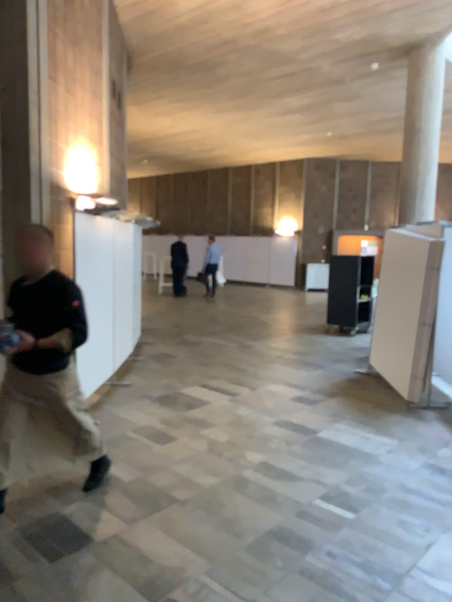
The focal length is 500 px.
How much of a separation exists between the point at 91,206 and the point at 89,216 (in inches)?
7.1

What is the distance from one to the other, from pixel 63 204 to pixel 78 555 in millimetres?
3150

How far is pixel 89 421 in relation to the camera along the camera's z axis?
3368mm

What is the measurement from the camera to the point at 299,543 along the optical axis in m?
2.85

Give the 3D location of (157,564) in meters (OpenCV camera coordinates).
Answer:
(-0.36, 1.39, 2.64)

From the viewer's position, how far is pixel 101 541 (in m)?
2.82

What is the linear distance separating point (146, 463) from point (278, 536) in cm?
127

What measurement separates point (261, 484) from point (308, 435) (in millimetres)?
1012

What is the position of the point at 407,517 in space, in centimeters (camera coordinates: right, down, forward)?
(114, 136, 312)

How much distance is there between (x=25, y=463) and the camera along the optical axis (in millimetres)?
3020

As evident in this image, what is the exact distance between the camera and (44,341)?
285 centimetres

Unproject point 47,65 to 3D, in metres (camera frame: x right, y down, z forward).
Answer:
(-1.52, -2.01, 4.24)

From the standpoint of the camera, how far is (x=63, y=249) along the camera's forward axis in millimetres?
4795

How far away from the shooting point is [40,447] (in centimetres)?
310

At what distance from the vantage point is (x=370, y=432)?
445 cm

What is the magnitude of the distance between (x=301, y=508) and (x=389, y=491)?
2.22ft

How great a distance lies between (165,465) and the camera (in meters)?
3.75

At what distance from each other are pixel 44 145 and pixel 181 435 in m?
2.78
